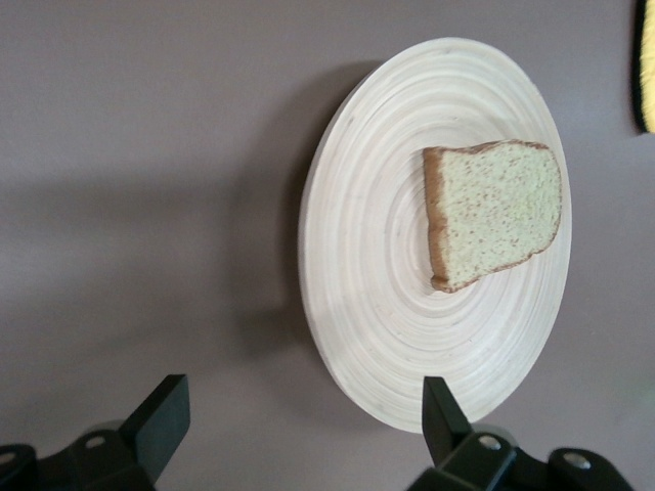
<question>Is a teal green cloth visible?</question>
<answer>no</answer>
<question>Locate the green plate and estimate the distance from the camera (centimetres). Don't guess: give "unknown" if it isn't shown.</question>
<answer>unknown</answer>
<question>Does the plate near <357, 266> lie beyond 60 cm of the camera? Don't guess: give "unknown" if it isn't shown.</question>
<answer>no</answer>
